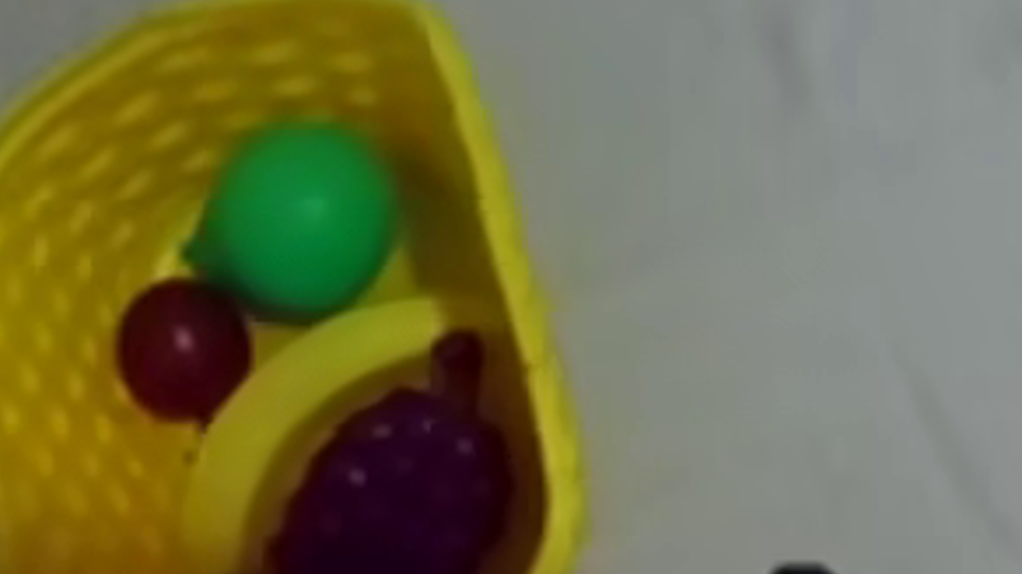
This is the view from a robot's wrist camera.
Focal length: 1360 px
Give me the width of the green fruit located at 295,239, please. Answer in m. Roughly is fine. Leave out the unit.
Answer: 0.06
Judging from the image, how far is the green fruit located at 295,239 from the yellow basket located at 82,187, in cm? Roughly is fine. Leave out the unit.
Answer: 8
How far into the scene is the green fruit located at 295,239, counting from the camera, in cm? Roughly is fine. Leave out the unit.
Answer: 45
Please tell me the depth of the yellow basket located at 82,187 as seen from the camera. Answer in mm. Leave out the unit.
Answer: 454
